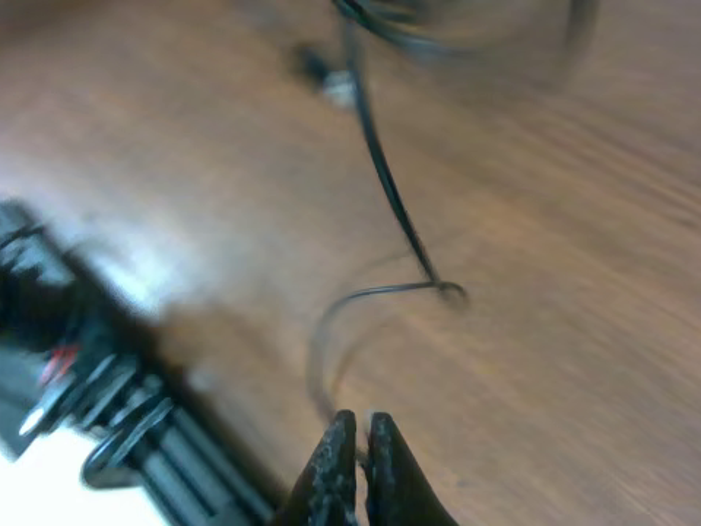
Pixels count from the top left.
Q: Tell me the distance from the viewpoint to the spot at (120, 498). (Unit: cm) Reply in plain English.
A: The estimated depth of the spot at (120, 498) from the camera is 36.0 cm.
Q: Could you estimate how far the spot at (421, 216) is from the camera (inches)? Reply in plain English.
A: The distance from the camera to the spot at (421, 216) is 14.4 in.
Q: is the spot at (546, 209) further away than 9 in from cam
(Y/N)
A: Y
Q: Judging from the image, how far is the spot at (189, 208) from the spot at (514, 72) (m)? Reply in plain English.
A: A straight line from the spot at (189, 208) to the spot at (514, 72) would be 0.309 m long.
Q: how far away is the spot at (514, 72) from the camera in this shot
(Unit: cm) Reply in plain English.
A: The camera is separated from the spot at (514, 72) by 38.5 cm.
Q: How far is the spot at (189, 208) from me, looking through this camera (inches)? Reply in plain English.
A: In this image, the depth of the spot at (189, 208) is roughly 17.4 in.
